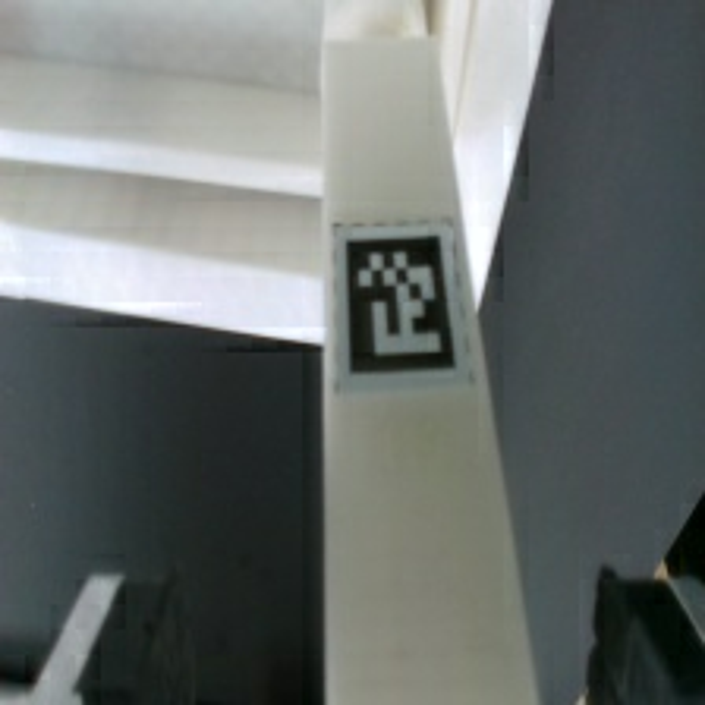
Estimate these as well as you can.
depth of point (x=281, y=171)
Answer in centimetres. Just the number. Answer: 16.5
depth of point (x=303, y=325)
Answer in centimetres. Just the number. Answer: 19.4
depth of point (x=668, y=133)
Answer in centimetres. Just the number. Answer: 19.3
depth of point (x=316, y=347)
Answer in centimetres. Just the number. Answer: 24.0
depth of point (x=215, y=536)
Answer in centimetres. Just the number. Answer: 30.6
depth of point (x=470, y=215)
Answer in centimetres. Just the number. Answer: 17.4
